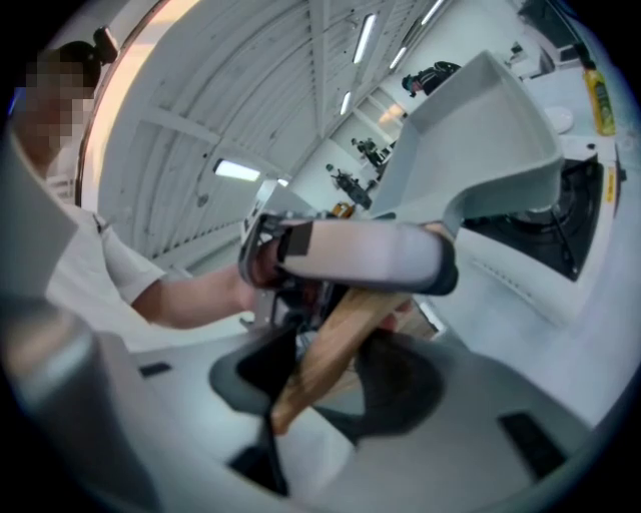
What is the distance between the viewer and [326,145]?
15.788 ft

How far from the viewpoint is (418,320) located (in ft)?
3.551

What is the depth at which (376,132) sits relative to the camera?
453.5 cm

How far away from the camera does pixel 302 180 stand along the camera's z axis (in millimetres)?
5318

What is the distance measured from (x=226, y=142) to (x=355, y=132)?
16.412 feet

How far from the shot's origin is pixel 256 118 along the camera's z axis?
1.730 m

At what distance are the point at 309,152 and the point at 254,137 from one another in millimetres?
3400

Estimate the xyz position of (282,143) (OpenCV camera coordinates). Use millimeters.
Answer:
(-987, -2610, 3084)

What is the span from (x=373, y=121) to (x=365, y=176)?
7.260 ft

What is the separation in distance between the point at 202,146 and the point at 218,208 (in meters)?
1.568

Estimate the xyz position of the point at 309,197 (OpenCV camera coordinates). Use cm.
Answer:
(-54.1, -209.8, 555.3)

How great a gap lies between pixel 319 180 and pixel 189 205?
4450 mm

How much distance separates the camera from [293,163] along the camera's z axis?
483.5 centimetres

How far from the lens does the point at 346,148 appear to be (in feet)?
15.796

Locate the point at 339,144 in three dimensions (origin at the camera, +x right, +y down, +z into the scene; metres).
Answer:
(0.541, -3.925, 4.781)

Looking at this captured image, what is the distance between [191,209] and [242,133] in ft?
4.624

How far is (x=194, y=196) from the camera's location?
1.759 meters

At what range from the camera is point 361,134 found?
15.100 ft
